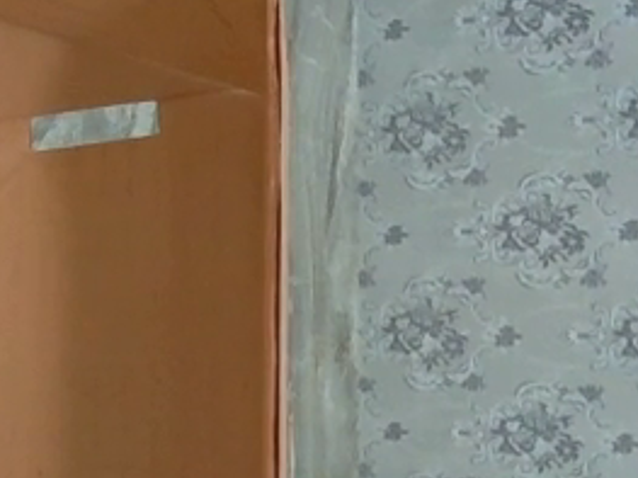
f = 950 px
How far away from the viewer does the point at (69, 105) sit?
5.3 inches.
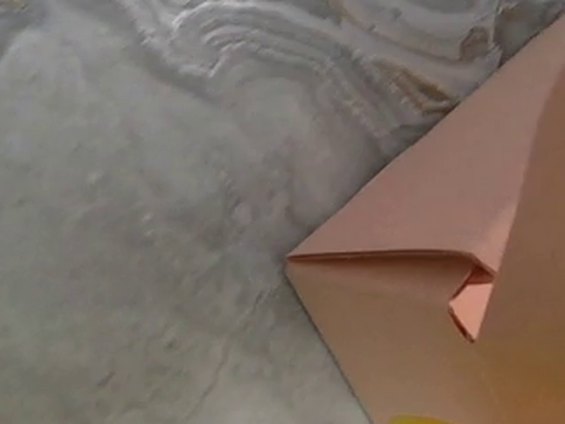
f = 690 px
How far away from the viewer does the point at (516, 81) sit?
5.3 inches.
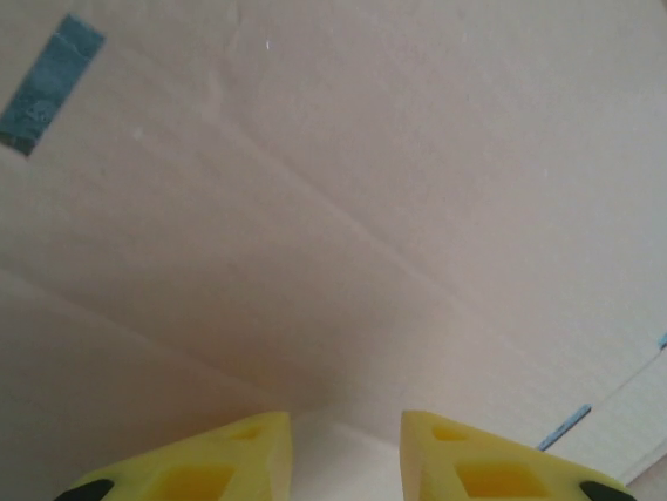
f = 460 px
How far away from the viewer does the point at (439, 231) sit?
3.7 inches.
